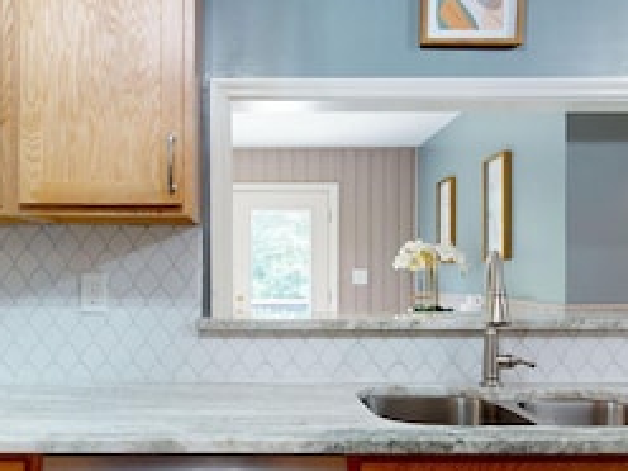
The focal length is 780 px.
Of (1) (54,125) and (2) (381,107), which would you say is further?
(2) (381,107)

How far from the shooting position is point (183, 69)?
1821 mm

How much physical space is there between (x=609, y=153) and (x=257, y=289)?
458cm

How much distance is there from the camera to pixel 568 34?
2291mm

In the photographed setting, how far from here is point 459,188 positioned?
18.7ft

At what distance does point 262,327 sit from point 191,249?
30 cm

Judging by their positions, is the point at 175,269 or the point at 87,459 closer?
the point at 87,459

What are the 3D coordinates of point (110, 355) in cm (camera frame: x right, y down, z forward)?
(-58, 34, 214)

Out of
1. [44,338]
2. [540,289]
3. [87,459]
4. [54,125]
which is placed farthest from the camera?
[540,289]

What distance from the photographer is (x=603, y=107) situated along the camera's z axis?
2.34m

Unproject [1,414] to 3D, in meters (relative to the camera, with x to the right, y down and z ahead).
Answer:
(-0.68, 0.39, 1.62)

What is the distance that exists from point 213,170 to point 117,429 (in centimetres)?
90

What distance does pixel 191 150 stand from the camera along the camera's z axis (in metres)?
1.83

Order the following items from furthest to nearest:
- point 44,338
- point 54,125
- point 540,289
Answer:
point 540,289 → point 44,338 → point 54,125

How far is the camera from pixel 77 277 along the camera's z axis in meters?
2.15

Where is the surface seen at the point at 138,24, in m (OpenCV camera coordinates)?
(-0.42, -0.49, 1.82)

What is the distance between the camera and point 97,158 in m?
1.80

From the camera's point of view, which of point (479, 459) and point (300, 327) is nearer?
point (479, 459)

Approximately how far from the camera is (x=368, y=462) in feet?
4.85

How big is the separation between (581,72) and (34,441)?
1.76 metres

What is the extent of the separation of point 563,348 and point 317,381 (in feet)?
2.33

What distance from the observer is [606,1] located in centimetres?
231

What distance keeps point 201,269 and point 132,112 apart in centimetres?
55
